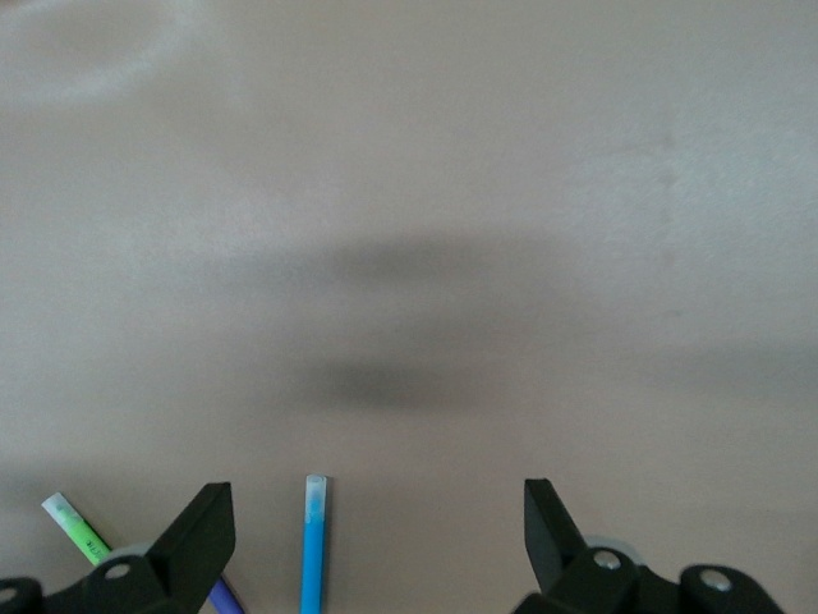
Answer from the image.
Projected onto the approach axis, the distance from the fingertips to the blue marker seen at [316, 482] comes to 0.20 m.
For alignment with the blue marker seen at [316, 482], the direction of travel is left.
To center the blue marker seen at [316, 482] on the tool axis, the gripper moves 0.06 m to the left and 0.10 m down.
